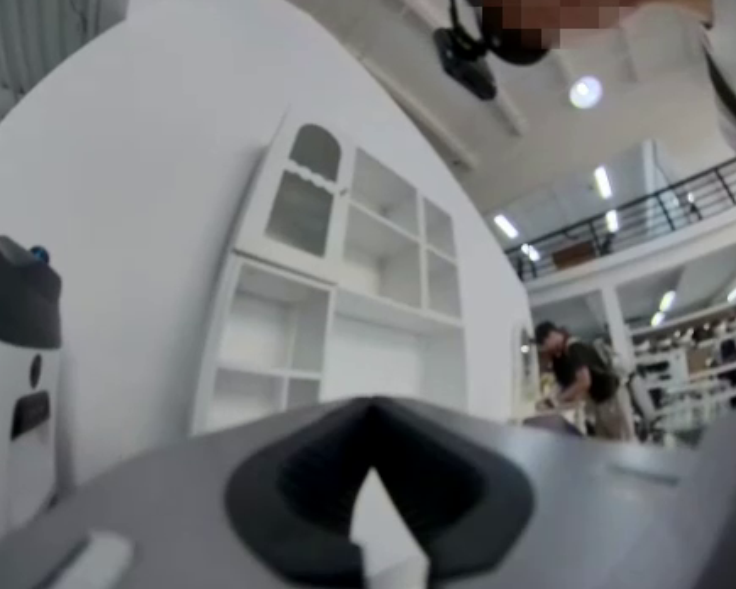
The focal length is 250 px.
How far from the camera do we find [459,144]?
535.1 centimetres

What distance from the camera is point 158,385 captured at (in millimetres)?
562

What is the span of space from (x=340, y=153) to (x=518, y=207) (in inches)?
276.72

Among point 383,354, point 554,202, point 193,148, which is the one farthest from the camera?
point 554,202

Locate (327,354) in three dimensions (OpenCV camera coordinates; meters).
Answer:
(-0.105, 0.157, 0.652)

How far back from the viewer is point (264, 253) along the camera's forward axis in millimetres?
591

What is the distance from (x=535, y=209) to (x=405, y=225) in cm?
696.0

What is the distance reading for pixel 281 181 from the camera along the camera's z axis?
2.260ft

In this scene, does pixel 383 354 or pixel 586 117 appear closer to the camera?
pixel 383 354

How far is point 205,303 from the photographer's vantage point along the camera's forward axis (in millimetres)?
692

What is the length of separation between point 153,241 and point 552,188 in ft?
24.854

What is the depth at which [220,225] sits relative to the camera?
0.764m

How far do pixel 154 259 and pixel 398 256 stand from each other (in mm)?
930

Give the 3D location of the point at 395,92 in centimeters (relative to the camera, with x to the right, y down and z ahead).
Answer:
(55.1, -403.5, 418.2)

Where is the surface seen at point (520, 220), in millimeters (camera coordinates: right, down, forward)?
(4440, -2081, 6565)

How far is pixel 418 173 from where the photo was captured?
5.606 feet

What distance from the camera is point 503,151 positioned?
546.1cm

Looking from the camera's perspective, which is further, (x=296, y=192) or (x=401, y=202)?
(x=401, y=202)

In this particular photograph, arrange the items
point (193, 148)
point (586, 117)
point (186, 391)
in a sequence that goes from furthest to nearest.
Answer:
point (586, 117)
point (193, 148)
point (186, 391)

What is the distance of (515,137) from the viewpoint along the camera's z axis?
5.028 m

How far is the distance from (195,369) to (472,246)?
78.78 inches

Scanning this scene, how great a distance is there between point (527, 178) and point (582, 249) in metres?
2.430

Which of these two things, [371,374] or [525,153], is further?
[525,153]
